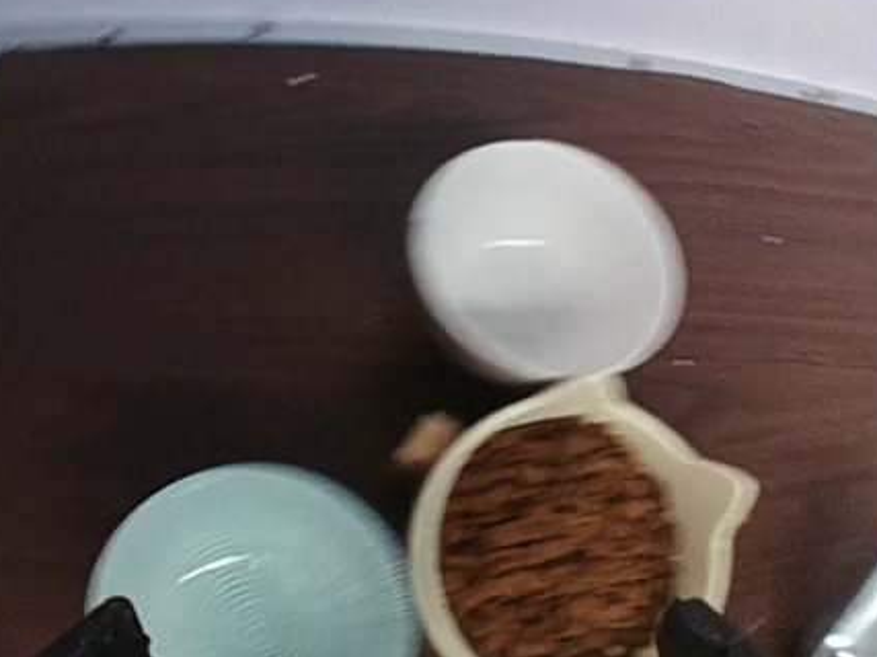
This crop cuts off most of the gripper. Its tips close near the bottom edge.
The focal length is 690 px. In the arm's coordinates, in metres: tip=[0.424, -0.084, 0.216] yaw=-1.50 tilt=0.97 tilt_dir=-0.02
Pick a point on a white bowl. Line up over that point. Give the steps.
White bowl: at (547, 265)
Going straight down, the gripper lands at: (344, 653)
Gap right in the image ≈ 0.087 m
Gap up in the image ≈ 0.169 m
Image right, in the arm's axes = (cos(yaw), sin(yaw)) = (cos(-1.50), sin(-1.50)) = (0.071, -0.997)
Image up, in the arm's axes = (-sin(yaw), cos(yaw)) = (0.997, 0.071)
Move = gap right × image right + gap up × image up = 0.087 × (0.071, -0.997) + 0.169 × (0.997, 0.071) = (0.175, -0.075) m
Goal = tip + move = (0.424, -0.084) + (0.175, -0.075) = (0.599, -0.159) m
Length of the move = √(0.175² + (-0.075)²) = 0.190 m
Lined up before the move (within 0.02 m)? 0.190 ≥ 0.02, so no
